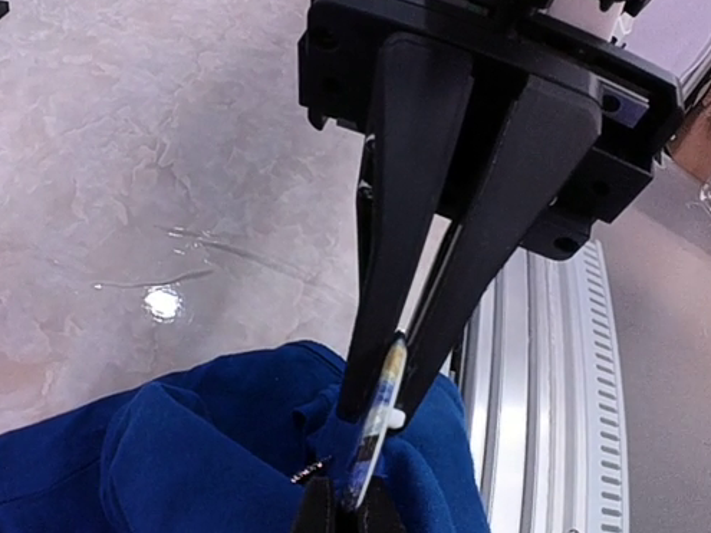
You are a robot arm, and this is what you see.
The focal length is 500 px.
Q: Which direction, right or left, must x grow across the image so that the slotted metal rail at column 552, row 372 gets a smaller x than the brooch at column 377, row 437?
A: Left.
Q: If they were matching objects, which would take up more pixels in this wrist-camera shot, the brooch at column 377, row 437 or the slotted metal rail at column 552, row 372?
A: The brooch.
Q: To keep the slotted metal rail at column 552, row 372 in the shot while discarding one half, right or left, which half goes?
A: Left.
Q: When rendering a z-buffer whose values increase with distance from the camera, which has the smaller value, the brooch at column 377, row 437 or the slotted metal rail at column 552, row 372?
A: The brooch.
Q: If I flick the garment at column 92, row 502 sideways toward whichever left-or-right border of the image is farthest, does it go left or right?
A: Right.
